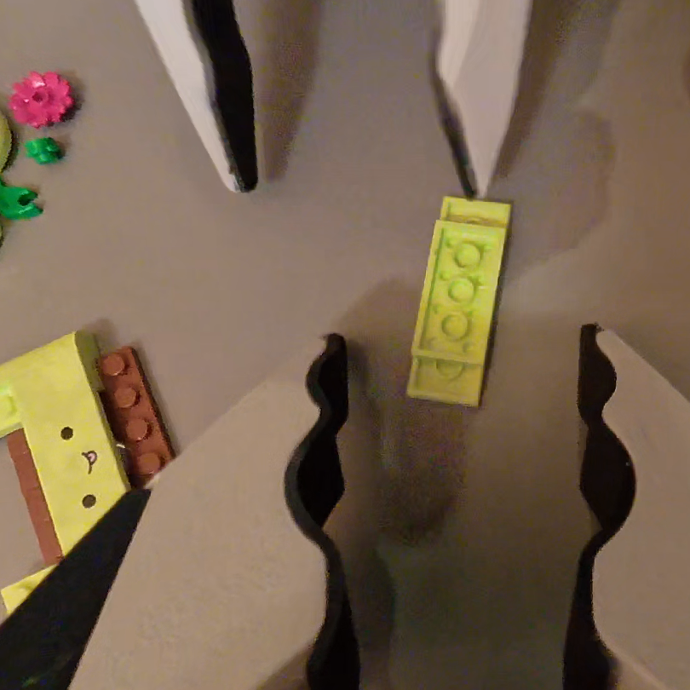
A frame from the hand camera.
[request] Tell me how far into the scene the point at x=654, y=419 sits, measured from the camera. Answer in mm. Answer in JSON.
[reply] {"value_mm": 98}
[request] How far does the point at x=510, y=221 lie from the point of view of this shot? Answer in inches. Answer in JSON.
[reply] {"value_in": 6.3}
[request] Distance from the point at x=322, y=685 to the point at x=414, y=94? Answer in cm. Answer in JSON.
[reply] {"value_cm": 14.5}
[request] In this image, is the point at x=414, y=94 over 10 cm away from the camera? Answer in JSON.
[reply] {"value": true}
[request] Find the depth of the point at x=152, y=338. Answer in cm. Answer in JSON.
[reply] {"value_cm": 17.1}
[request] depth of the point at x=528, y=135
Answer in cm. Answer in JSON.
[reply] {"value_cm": 16.6}
